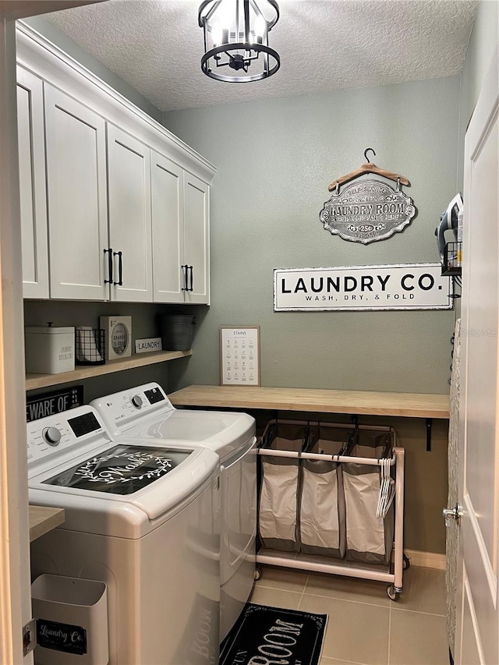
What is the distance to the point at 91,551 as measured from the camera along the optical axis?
1468 millimetres

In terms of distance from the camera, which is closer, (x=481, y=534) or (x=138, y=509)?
(x=481, y=534)

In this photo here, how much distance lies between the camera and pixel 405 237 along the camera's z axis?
2867 mm

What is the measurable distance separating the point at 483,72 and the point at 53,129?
5.37 feet

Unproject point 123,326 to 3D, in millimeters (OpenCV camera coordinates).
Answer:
(-676, -33, 2678)

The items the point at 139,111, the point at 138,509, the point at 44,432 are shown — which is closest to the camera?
the point at 138,509

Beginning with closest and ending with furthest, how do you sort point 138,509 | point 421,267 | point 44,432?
point 138,509
point 44,432
point 421,267

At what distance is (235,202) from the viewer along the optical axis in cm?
315

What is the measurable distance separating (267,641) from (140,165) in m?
2.27

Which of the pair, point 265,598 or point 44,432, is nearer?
point 44,432

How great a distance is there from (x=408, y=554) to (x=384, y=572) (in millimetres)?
398

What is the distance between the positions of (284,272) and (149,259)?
0.93m

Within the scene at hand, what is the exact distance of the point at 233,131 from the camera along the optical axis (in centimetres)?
312

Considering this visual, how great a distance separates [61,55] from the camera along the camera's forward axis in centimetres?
175

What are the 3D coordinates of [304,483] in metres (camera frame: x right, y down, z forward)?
(0.30, 0.82, 2.69)

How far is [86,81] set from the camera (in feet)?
6.26

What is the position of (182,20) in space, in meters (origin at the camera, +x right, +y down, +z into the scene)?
(-0.29, -1.36, 2.18)

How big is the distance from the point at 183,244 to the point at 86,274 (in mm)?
916

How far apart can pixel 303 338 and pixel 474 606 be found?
2.06m

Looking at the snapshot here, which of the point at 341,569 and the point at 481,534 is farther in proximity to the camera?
the point at 341,569

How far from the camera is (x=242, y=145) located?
311 cm

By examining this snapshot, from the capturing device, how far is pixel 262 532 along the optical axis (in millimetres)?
2748

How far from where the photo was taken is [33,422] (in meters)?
1.86
